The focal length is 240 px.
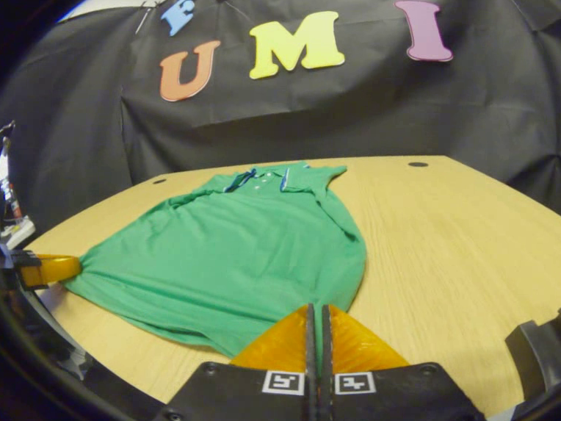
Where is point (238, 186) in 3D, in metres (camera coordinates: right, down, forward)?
(-0.100, -0.063, 0.544)

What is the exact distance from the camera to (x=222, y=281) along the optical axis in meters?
0.236

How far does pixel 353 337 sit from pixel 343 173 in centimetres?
49.1

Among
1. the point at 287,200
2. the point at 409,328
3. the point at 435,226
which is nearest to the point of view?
the point at 409,328

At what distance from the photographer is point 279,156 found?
79.8cm

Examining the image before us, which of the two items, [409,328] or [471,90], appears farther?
[471,90]

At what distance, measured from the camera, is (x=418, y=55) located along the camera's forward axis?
18.32 inches

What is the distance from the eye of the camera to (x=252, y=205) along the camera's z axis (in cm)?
42.7

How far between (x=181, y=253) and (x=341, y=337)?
0.257 m

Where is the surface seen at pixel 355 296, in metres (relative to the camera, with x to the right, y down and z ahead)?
(0.065, 0.089, 0.192)

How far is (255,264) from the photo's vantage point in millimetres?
259

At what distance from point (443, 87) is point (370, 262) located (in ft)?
2.250

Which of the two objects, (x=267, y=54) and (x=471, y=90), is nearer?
(x=471, y=90)

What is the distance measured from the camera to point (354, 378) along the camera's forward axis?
61 mm

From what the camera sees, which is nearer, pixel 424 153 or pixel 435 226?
pixel 435 226

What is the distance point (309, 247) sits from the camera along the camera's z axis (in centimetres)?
28.0

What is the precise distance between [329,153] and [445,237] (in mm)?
567

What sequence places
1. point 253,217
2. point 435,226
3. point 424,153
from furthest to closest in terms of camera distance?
point 424,153, point 253,217, point 435,226

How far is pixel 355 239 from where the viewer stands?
0.271m

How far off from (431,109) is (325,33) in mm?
464

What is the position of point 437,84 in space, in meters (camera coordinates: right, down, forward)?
(0.457, -0.446, 0.500)

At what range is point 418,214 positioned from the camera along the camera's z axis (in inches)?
11.90

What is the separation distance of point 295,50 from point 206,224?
70.7 cm
